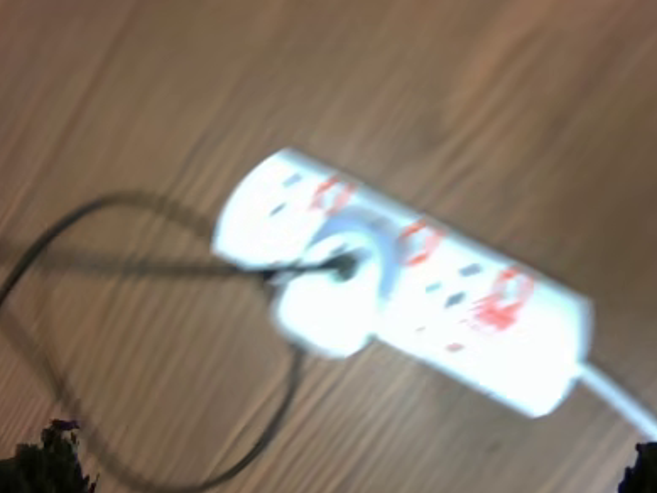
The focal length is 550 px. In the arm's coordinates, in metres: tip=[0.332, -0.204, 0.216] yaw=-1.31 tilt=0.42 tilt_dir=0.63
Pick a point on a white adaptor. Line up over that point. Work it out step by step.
White adaptor: pixel (436, 296)
Where the gripper would land: (428, 319)
Gap right in the picture ≈ 0.004 m
Gap up in the picture ≈ 0.012 m
Picture right, in the arm's axes = (cos(yaw), sin(yaw)) = (cos(-1.31), sin(-1.31)) = (0.258, -0.966)
Picture up, in the arm's axes = (-sin(yaw), cos(yaw)) = (0.966, 0.258)
Move = gap right * picture right + gap up * picture up = 0.004 * (0.258, -0.966) + 0.012 * (0.966, 0.258) = (0.013, -0.001) m
Goal = tip + move = (0.332, -0.204) + (0.013, -0.001) = (0.345, -0.205) m
Distance to move = sqrt(0.013^2 + (-0.001)^2) = 0.013 m
Lined up already (within 0.02 m)? 0.013 < 0.02, so yes
